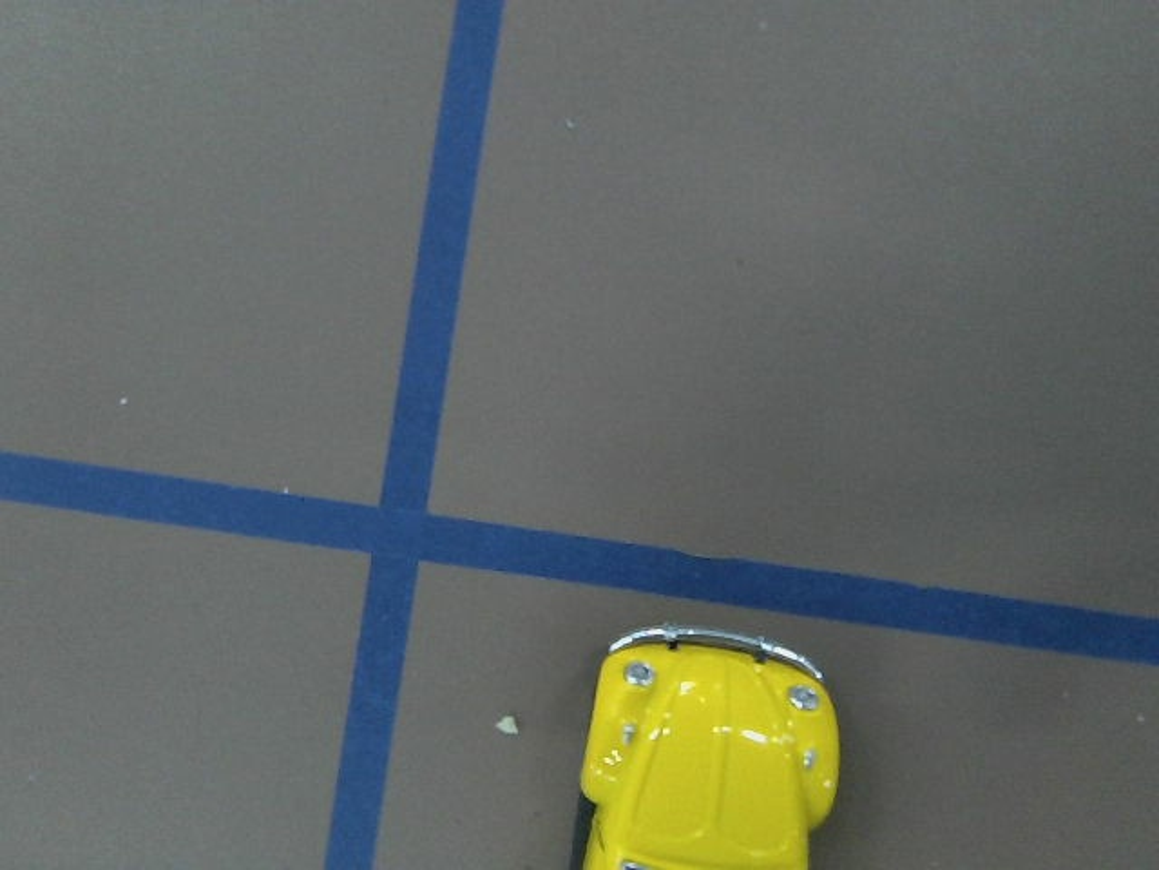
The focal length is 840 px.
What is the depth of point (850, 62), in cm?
18.3
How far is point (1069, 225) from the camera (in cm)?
18.4
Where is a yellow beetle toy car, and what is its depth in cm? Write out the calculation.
Position in the image: (710, 756)
Endpoints: (587, 747), (837, 747)
Apparent span = 837 - 587 = 250 px
Physical span ≈ 4.7 cm
Distance = focal length * physical span / apparent span = 840 * 4.7 / 250 = 15.8 cm
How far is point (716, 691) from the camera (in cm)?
15.6
